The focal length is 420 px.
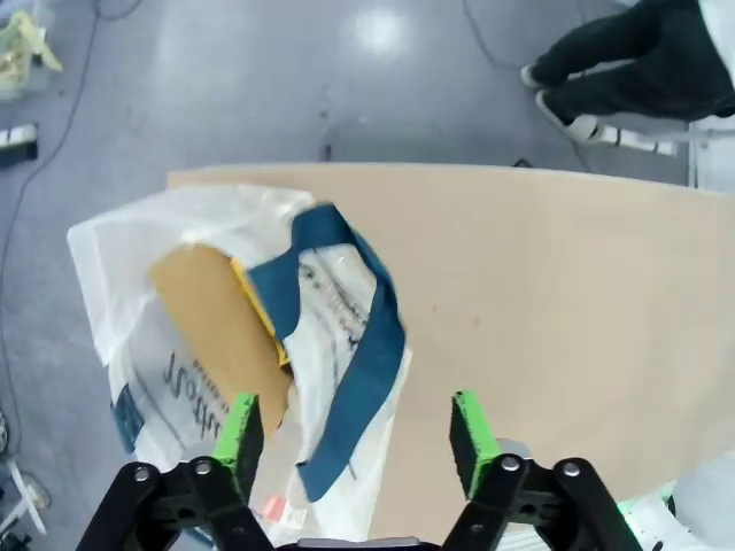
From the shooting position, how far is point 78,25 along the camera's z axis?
1.106 metres

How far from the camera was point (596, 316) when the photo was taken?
1.777ft

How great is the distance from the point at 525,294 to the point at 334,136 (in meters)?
0.954

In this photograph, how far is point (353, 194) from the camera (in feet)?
1.560

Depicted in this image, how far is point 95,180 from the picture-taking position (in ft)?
4.074

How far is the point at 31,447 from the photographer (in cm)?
140.7

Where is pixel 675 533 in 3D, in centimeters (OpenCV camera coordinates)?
(73.0, 57.5, 62.3)

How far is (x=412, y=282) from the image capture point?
504 mm

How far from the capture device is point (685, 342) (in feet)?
1.867

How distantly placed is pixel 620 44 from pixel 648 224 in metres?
0.616

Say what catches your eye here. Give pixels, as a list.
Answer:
- bag (230, 344)

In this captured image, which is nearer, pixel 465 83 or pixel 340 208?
pixel 340 208

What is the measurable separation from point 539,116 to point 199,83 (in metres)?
1.192

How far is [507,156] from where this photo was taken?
4.416ft

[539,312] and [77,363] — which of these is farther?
[77,363]

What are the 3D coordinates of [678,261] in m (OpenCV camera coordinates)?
(0.521, -0.037, 0.539)

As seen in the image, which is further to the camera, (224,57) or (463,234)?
(224,57)

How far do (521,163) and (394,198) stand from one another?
3.519ft
